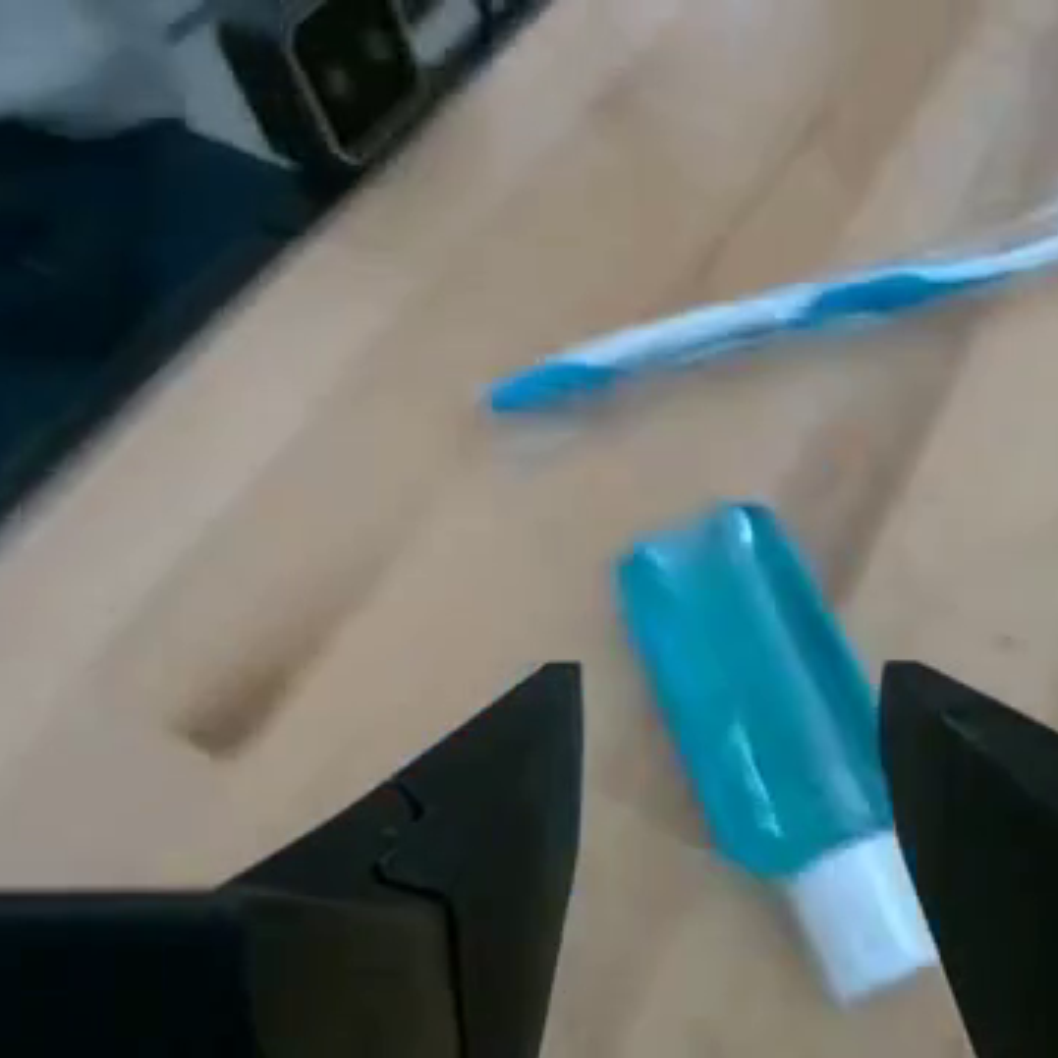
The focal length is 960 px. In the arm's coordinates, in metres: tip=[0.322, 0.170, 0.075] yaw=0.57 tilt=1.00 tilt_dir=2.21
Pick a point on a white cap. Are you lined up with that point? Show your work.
White cap: pixel (864, 918)
Spot straight below the gripper: (742, 888)
Offset right in the image ≈ 0.020 m
Offset up in the image ≈ -0.007 m
Image right, in the arm's axes = (cos(yaw), sin(yaw)) = (cos(0.57), sin(0.57)) = (0.842, 0.540)
Image up, in the arm's axes = (-sin(yaw), cos(yaw)) = (-0.540, 0.842)
Move = offset right * image right + offset up * image up = 0.020 * (0.842, 0.540) + (-0.007) * (-0.540, 0.842) = (0.021, 0.005) m
Target = tip + move = (0.322, 0.170) + (0.021, 0.005) = (0.343, 0.175) m
Length of the move = sqrt(0.021^2 + 0.005^2) = 0.022 m
Lined up (within 0.02 m)? 0.022 >= 0.02, so no
